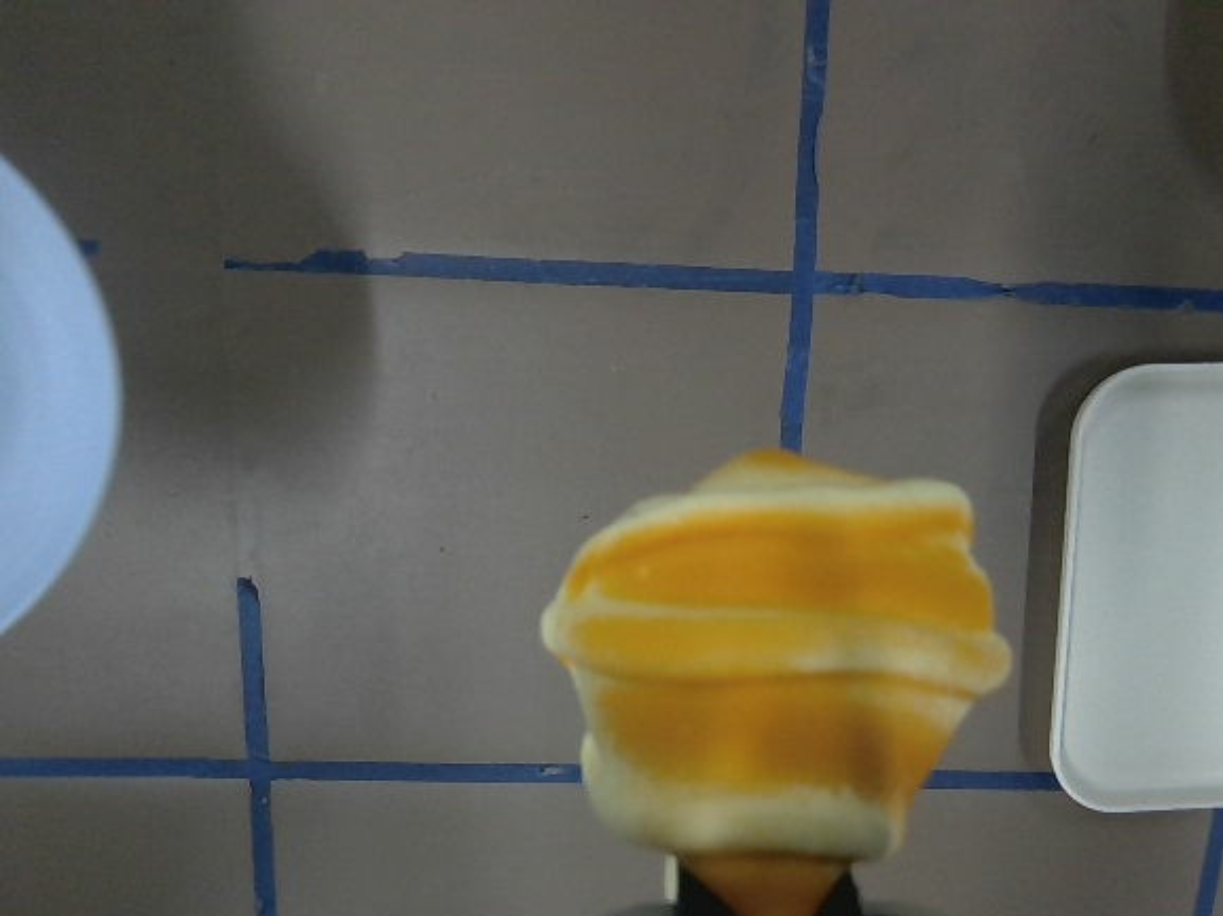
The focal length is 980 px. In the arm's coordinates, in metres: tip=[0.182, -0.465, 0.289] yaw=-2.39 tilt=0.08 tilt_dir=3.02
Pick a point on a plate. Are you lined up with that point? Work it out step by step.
Plate: at (1207, 608)
Going straight down, the gripper lands at: (754, 864)
Error right in the picture ≈ 0.254 m
Error up in the picture ≈ -0.049 m (measured parallel to the ground, though from here the point appears above the landing spot)
Picture right, in the arm's axes = (cos(yaw), sin(yaw)) = (cos(-2.39), sin(-2.39)) = (-0.731, -0.683)
Picture up, in the arm's axes = (-sin(yaw), cos(yaw)) = (0.683, -0.731)
Move = error right × picture right + error up × picture up = 0.254 × (-0.731, -0.683) + (-0.049) × (0.683, -0.731) = (-0.219, -0.138) m
Goal = tip + move = (0.182, -0.465) + (-0.219, -0.138) = (-0.037, -0.603) m
Length of the move = √((-0.219)² + (-0.138)²) = 0.259 m
Lined up (within 0.02 m)? 0.259 ≥ 0.02, so no
